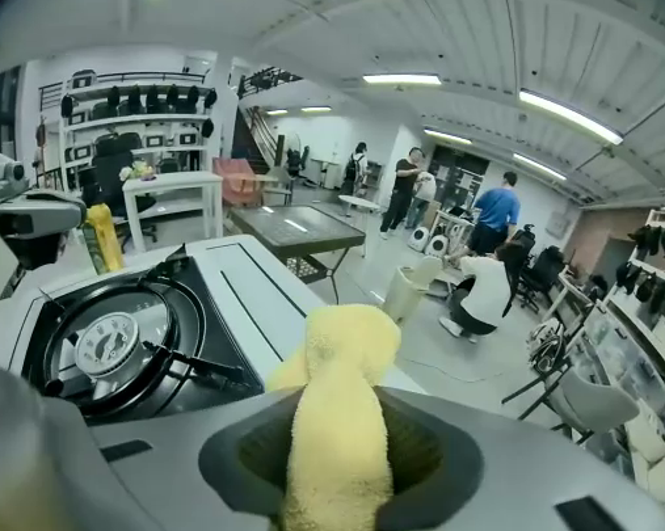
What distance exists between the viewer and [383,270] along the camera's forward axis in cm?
237.0

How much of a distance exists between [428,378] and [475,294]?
793 millimetres

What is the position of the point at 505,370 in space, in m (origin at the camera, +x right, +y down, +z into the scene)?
(1.538, 0.895, 1.237)

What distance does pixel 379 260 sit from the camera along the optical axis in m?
2.629

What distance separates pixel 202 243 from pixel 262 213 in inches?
31.93

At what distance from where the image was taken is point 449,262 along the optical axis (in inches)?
120.26

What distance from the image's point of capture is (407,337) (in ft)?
4.718

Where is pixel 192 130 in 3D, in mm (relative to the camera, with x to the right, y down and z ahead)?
(-1964, -1936, 2234)

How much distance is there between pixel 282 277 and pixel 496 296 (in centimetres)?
163.5

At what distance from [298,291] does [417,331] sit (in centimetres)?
149.8

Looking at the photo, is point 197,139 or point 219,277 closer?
point 219,277

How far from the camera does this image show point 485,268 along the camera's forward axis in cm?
132.7

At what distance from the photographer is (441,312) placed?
1830 mm

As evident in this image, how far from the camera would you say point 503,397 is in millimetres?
999

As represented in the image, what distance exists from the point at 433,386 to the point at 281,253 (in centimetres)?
124.5

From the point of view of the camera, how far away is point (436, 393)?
1.020 metres

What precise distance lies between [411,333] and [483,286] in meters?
0.709

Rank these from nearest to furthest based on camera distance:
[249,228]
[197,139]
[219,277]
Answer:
[219,277]
[249,228]
[197,139]

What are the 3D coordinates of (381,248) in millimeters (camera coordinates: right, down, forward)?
(755, -274, 3043)

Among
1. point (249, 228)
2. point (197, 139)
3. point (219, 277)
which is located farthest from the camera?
point (197, 139)

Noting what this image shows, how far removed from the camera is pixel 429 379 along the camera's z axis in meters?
1.113
